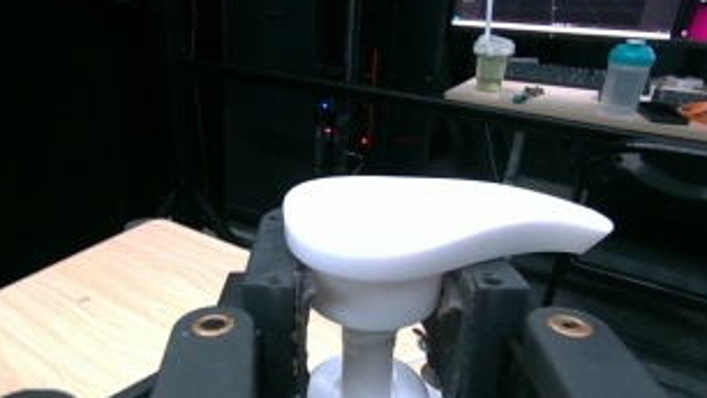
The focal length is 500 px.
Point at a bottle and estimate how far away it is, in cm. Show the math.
Pixel: (631, 56)
Edges: (611, 113), (639, 39)
Size in pixels = √((639 - 611)² + (113 - 39)²) = 79 px
True size ≈ 16.5 cm
Depth = focal length · true size / size in pixels = 500 · 16.5 / 79 = 104.4 cm
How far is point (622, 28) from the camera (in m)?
1.370
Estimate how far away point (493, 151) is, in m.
2.084
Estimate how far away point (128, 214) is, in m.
1.806
